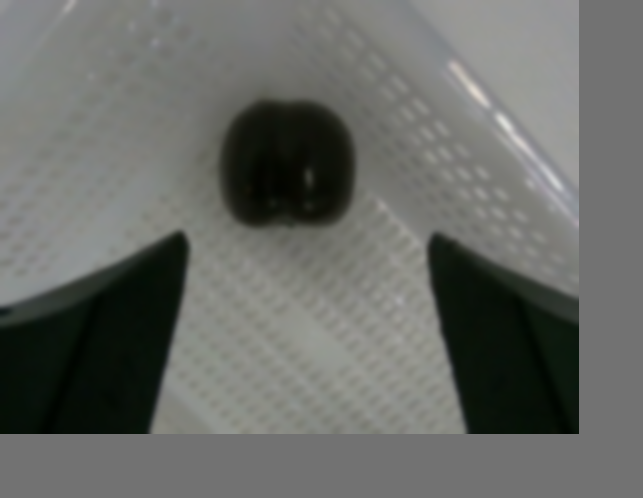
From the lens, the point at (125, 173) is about 21.9 cm away.
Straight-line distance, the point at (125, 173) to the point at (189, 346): 11.9 cm.
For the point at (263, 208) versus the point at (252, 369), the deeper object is the point at (252, 369).
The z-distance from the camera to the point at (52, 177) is 18.1 cm.
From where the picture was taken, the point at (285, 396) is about 26.9 cm away.
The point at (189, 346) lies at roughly 26.2 cm from the camera.
